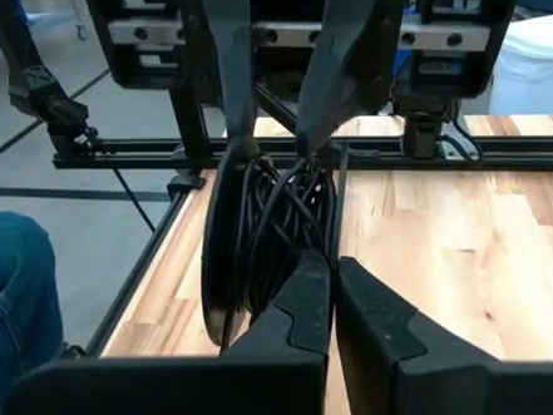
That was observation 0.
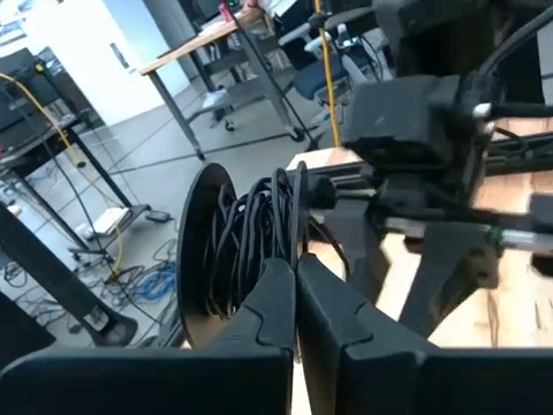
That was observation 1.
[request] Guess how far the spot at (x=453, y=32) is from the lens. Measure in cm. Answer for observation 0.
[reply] 16.3
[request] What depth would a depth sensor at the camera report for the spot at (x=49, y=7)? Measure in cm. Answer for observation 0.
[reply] 419.9
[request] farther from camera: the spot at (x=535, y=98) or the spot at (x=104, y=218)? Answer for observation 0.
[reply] spot at (x=104, y=218)
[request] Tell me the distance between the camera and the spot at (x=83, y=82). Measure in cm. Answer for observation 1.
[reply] 546.8
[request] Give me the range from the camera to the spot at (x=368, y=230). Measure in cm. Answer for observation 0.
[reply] 53.1
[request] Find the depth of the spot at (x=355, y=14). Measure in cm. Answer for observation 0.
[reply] 12.9
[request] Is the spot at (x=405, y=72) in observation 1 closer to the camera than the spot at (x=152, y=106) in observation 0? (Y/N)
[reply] Y.
